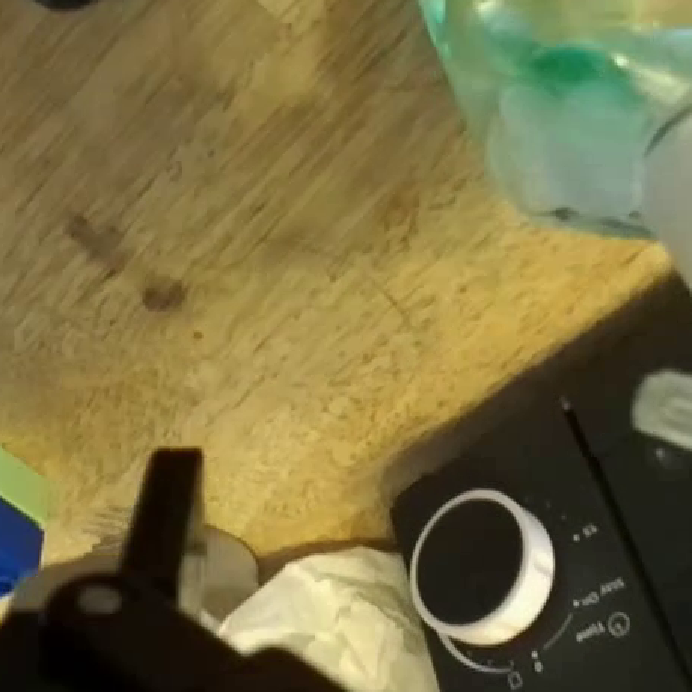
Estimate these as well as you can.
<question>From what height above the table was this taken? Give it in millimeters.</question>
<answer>266 millimetres</answer>
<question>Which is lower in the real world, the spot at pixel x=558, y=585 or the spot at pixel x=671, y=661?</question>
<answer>the spot at pixel x=558, y=585</answer>
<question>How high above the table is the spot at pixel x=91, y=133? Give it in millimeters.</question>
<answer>0 millimetres</answer>
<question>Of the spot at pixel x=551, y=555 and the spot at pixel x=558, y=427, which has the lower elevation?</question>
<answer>the spot at pixel x=558, y=427</answer>
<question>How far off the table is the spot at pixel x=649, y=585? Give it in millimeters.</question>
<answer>92 millimetres</answer>
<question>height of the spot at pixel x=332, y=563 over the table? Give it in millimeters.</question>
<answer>16 millimetres</answer>
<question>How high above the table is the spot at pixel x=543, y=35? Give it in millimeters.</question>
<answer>92 millimetres</answer>
